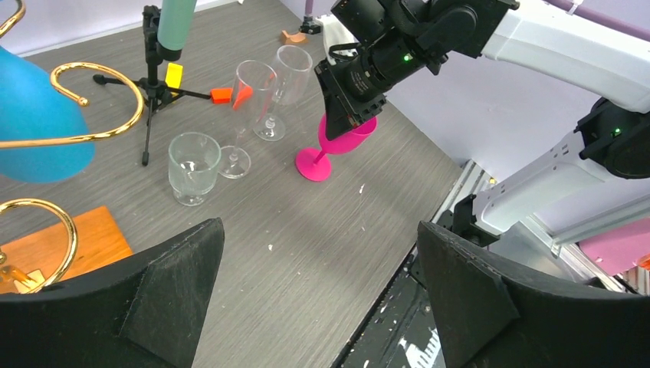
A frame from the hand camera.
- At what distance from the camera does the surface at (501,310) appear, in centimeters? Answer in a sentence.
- Measured from the camera, the surface at (501,310) is 7.9cm away.
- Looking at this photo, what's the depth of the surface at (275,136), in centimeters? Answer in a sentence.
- Looking through the camera, the surface at (275,136) is about 66.1cm away.
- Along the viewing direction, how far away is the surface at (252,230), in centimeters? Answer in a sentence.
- The distance between the lens and the surface at (252,230) is 54.8cm.
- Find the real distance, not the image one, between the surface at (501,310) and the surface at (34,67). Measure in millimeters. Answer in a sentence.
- As the crow flies, the surface at (501,310) to the surface at (34,67) is 368mm.
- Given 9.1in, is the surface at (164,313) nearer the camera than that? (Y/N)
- Y
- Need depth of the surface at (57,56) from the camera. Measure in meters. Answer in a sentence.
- The distance from the camera to the surface at (57,56) is 0.568m.
